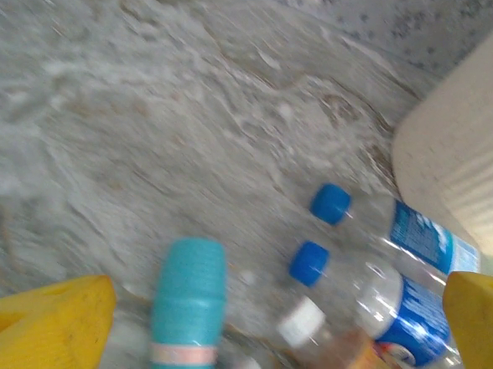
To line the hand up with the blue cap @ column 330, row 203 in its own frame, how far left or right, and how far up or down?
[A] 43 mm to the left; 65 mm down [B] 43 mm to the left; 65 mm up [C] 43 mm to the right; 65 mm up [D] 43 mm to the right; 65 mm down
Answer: D
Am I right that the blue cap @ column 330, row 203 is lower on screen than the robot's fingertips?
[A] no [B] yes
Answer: A
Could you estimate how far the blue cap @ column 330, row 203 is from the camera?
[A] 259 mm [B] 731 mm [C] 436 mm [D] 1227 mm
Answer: A
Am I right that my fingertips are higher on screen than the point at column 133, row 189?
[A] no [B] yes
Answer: A
